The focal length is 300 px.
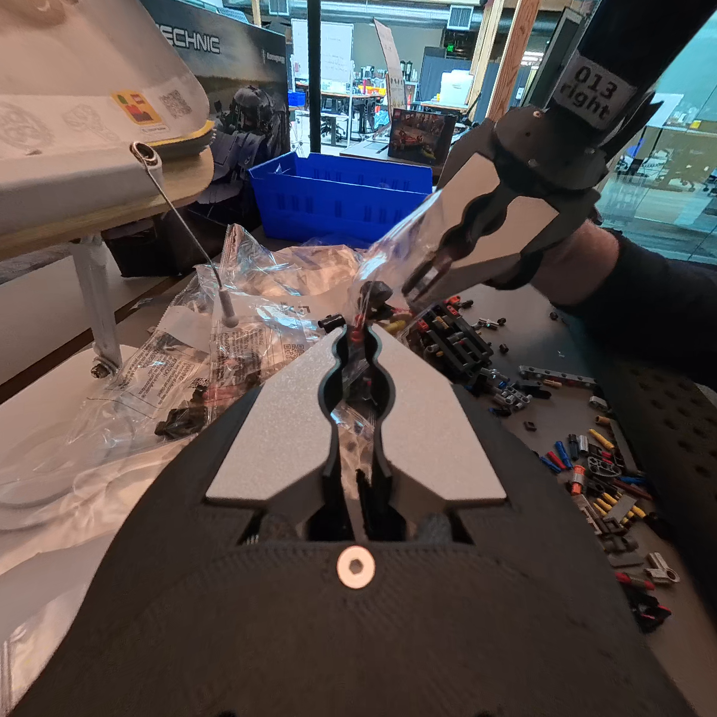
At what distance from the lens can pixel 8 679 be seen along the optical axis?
0.125 meters

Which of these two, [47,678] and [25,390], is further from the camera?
[25,390]

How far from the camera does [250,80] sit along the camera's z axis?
1.469 feet

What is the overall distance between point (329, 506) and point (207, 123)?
0.828 feet

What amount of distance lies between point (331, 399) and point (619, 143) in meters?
1.472

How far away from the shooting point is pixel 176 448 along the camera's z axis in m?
0.198

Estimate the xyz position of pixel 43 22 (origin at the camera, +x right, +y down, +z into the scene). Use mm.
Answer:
(-143, -153, 137)

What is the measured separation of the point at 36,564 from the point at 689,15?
40.5 centimetres

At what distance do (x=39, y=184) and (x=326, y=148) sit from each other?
5.698 meters

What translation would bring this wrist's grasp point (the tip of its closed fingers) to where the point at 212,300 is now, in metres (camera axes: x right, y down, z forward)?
(-0.152, -0.044, 0.161)

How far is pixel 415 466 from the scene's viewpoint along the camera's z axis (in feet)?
0.229

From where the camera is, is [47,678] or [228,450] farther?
[228,450]

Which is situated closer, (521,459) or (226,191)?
(521,459)

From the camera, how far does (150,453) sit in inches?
7.59

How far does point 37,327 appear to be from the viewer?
309mm

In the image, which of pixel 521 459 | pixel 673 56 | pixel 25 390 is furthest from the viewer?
pixel 25 390

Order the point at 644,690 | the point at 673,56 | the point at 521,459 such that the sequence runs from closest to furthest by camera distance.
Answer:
the point at 644,690, the point at 521,459, the point at 673,56

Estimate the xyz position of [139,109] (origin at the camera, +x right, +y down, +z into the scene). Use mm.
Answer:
(-115, -131, 159)

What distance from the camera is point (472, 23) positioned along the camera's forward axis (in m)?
4.849

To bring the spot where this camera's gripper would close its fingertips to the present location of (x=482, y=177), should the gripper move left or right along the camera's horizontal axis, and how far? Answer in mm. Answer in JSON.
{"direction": "right", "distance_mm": 75}

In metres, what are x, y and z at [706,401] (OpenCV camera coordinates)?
(0.324, 0.040, 0.280)

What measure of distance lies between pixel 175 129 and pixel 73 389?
22.0 cm

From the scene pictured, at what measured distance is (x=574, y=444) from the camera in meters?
0.250

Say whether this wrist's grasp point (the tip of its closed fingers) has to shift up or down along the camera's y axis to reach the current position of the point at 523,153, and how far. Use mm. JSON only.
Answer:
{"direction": "up", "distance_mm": 109}

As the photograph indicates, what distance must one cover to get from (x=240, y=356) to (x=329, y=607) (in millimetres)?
216

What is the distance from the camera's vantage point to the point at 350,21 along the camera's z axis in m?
4.752

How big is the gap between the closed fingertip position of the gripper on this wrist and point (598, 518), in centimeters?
20.2
